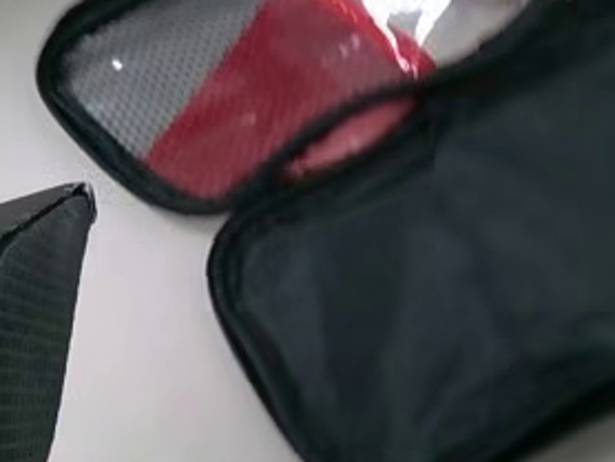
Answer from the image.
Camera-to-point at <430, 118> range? about 31.9cm
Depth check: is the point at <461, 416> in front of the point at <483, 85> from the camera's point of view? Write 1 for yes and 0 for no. 1
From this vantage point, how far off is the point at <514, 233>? about 30.2cm
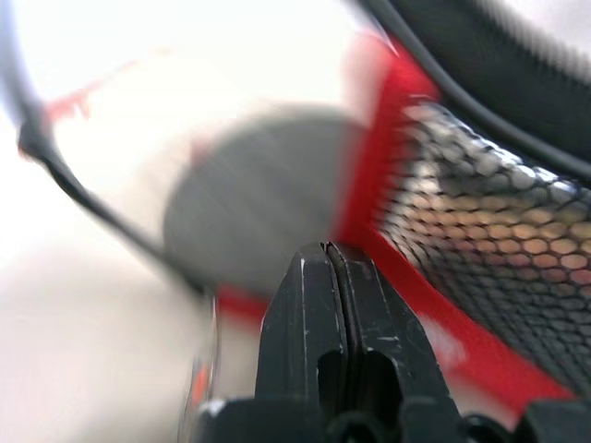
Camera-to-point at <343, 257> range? about 8.0cm
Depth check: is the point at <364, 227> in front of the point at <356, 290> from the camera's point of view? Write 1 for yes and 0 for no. 0
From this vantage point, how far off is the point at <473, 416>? about 6.1cm
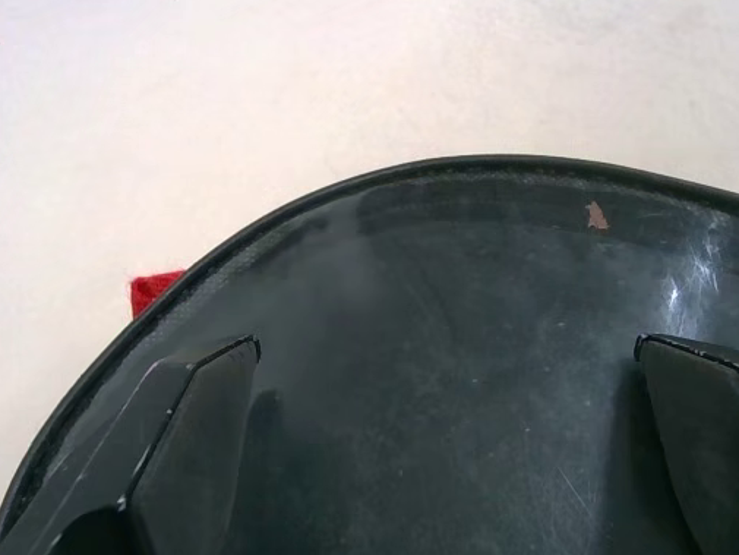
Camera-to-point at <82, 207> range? about 18.8cm
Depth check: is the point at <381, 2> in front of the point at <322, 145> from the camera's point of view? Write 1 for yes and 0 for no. 0
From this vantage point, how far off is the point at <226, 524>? about 8.0cm
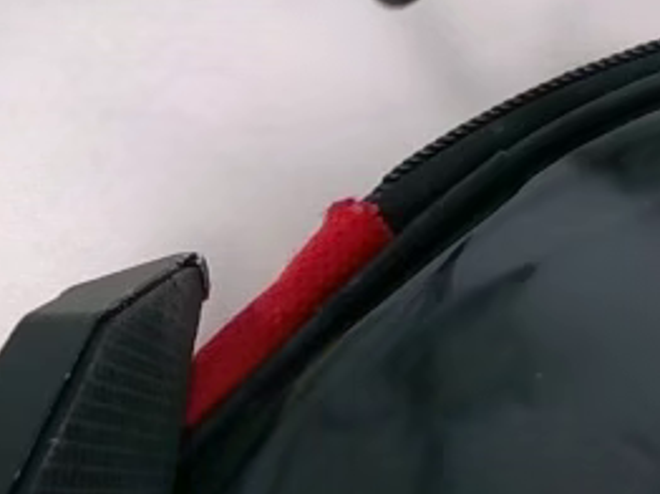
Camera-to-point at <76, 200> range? about 12.2cm
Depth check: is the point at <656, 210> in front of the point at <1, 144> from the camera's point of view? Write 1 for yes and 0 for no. 1
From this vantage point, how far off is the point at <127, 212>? about 12.2cm
